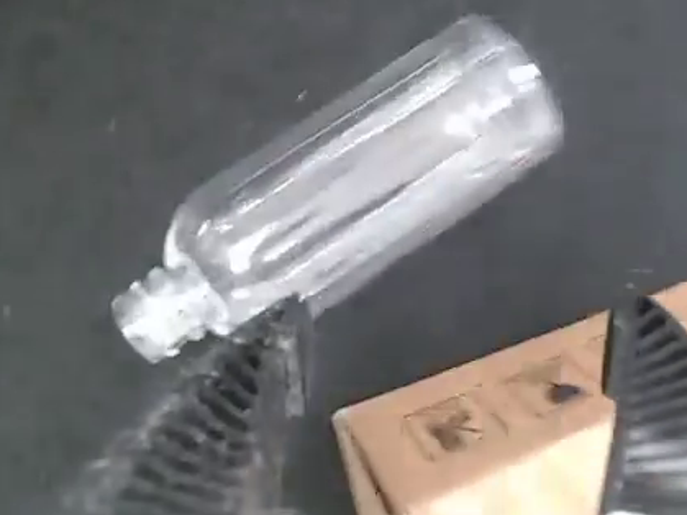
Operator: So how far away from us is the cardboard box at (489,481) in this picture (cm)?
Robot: 17.5 cm
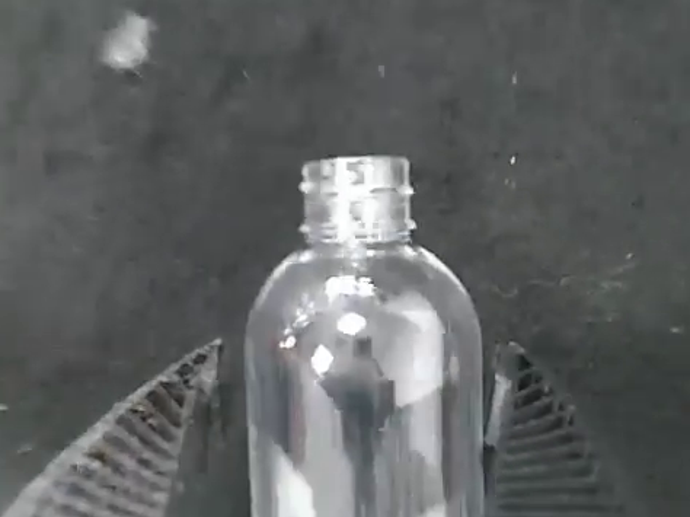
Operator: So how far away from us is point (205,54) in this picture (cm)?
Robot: 13.0 cm
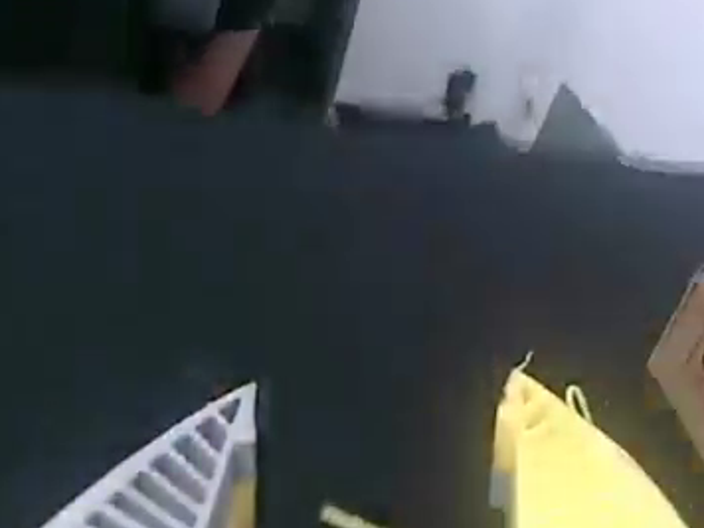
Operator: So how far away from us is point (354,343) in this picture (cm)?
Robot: 35.0 cm
